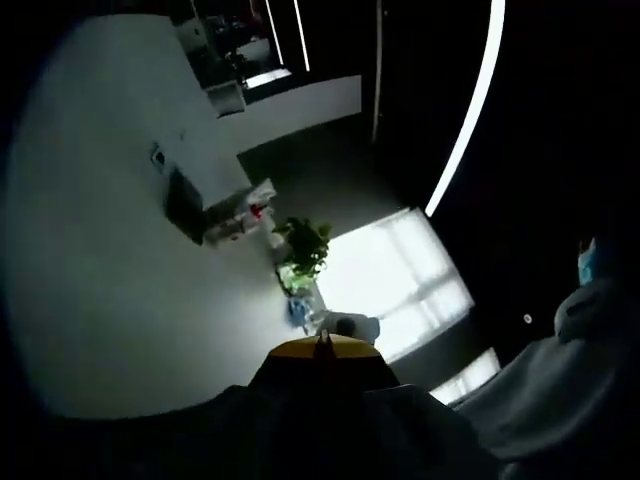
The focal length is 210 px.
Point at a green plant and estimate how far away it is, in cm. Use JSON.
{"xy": [307, 242], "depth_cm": 122.7}
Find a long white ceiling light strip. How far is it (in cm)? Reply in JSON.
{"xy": [465, 130], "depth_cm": 135.4}
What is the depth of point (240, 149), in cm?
276.6
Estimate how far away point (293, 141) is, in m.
3.621
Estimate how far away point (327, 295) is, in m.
2.581
